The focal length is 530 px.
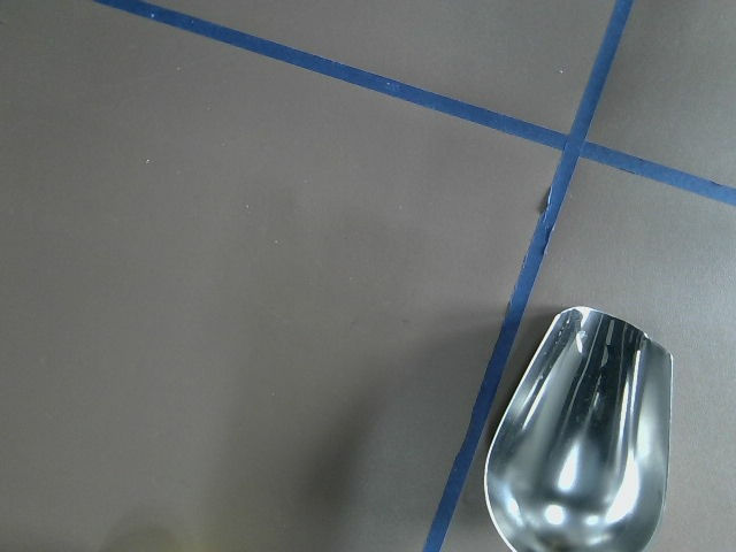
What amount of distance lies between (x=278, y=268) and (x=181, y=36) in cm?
16.8

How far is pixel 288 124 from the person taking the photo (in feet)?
1.131

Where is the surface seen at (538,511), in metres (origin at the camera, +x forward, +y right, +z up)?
(0.310, 0.099, -0.138)

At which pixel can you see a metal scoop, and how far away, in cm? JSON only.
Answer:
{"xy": [581, 443], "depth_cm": 31.2}

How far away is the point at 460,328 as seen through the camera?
1.096ft

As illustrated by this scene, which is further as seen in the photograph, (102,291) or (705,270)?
(102,291)

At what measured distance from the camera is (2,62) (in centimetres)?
36.0

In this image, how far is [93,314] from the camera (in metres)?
0.352

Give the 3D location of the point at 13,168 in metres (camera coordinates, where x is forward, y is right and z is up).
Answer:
(0.358, -0.241, 0.072)

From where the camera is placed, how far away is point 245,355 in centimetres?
34.4

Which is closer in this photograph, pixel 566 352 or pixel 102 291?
pixel 566 352

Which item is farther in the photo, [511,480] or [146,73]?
[146,73]

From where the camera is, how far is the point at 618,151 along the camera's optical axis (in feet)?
1.079

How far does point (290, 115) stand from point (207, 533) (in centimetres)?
27.5

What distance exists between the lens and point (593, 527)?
30.3 centimetres

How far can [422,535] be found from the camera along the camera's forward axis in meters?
0.333

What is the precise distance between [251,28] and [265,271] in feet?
0.525

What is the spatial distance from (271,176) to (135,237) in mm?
99
